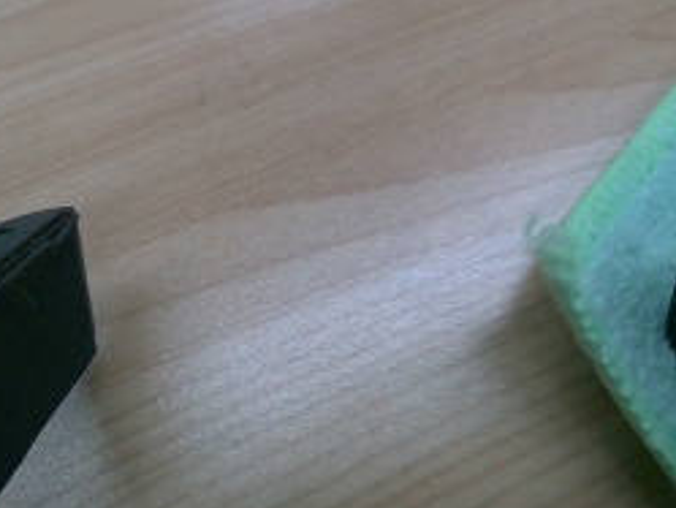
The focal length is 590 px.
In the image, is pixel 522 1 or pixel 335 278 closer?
pixel 335 278

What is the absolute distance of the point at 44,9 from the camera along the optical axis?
0.419 ft

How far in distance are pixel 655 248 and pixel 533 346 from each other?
25 millimetres

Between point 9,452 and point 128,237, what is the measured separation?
0.047 meters

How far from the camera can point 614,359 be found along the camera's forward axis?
0.278 feet

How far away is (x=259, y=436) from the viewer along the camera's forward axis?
9.5cm

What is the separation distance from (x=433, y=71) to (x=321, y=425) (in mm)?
73

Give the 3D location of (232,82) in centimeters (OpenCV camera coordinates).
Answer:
(-2.2, -3.5, 12.0)

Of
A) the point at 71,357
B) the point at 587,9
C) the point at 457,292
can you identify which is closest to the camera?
the point at 71,357

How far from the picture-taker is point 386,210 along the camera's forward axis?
0.357ft

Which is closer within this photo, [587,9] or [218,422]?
[218,422]

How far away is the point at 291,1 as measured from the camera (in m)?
0.127

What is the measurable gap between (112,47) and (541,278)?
0.322 feet

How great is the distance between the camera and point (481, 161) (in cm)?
11.2

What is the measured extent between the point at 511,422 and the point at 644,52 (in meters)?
0.082

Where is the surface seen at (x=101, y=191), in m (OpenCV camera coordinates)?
(-0.045, -0.012, 0.111)

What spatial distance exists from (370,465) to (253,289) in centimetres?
3.5

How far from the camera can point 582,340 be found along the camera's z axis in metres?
0.086

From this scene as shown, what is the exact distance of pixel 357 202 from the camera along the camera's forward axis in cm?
10.9

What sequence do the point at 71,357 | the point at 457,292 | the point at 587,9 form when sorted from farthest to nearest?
the point at 587,9, the point at 457,292, the point at 71,357

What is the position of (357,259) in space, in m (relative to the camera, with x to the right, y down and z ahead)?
(0.003, 0.001, 0.105)

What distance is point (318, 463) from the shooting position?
0.093 metres
